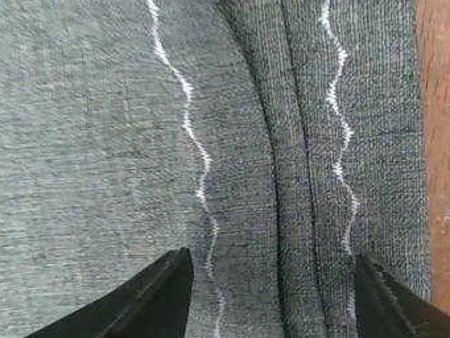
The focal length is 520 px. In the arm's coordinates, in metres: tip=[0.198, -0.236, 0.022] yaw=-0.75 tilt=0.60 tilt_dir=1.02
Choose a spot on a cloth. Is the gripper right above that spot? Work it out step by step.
Cloth: at (137, 60)
Going straight down, the gripper lands at: (274, 258)
Offset right in the image ≈ -0.037 m
Offset up in the image ≈ 0.057 m
Image right, in the arm's axes = (cos(yaw), sin(yaw)) = (cos(-0.75), sin(-0.75)) = (0.732, -0.682)
Image up, in the arm's axes = (-sin(yaw), cos(yaw)) = (0.682, 0.732)
Move = offset right × image right + offset up × image up = -0.037 × (0.732, -0.682) + 0.057 × (0.682, 0.732) = (0.012, 0.067) m
Target = tip + move = (0.198, -0.236) + (0.012, 0.067) = (0.210, -0.169) m
Distance to move = √(0.012² + 0.067²) = 0.068 m
Lined up (within 0.02 m)? 0.068 ≥ 0.02, so no
